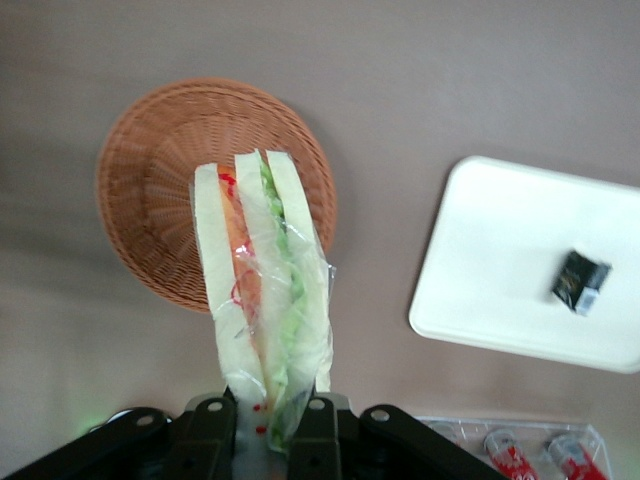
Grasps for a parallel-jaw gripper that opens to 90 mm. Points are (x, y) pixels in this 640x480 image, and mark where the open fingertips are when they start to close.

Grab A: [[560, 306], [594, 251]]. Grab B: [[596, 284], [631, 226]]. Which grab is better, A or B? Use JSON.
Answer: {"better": "A", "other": "slips"}

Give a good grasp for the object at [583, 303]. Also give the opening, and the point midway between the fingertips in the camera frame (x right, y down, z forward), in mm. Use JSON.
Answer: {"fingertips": [[564, 307], [596, 252]], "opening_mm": 86, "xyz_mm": [351, 48, 525]}

